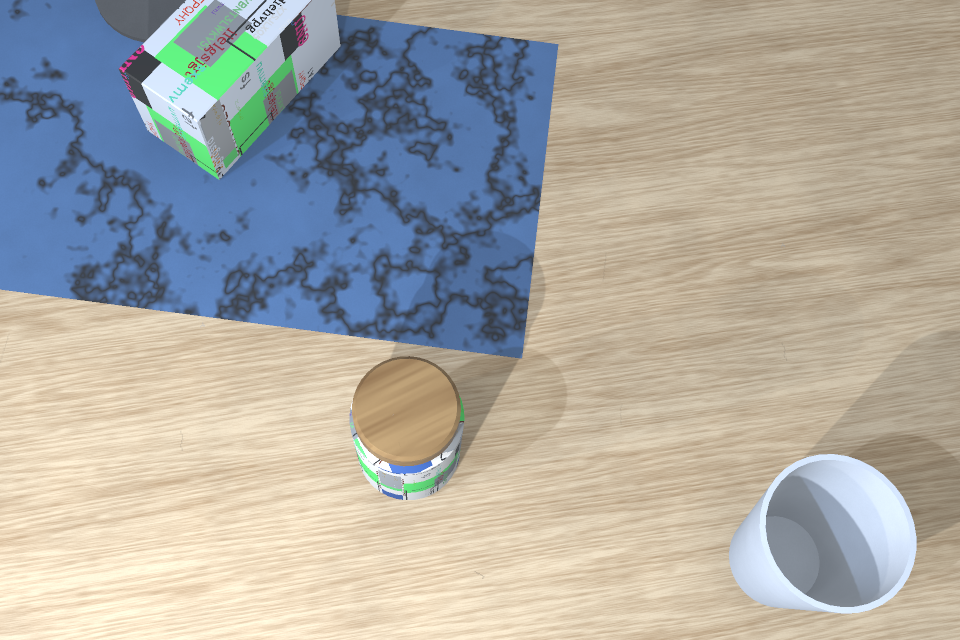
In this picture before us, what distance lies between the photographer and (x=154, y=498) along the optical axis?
626 millimetres

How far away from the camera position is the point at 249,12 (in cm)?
65.4

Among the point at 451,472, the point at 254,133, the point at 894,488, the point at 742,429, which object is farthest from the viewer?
the point at 254,133

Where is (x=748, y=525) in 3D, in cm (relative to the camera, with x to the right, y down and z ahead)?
(14.1, 10.8, 57.1)

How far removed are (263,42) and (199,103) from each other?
0.05 metres

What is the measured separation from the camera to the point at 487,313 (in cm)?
67.4

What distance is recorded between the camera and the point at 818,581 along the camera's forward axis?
61.9 cm

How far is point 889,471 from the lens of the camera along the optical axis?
2.140 feet

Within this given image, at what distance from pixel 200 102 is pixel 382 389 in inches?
8.37

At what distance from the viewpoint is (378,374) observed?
1.817 ft

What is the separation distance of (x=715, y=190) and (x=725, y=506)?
0.21m

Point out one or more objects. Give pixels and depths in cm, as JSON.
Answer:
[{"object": "box", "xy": [227, 72], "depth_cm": 63.9}, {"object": "cup", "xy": [825, 539], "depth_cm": 61.9}]

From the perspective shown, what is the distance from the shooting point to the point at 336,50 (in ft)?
2.40

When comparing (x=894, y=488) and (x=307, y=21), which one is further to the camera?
(x=307, y=21)

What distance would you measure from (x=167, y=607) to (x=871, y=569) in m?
0.38

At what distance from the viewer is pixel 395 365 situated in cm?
55.6

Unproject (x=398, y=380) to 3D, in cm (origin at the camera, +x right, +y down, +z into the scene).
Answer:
(-4.1, 3.1, 55.3)

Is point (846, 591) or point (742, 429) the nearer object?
point (846, 591)
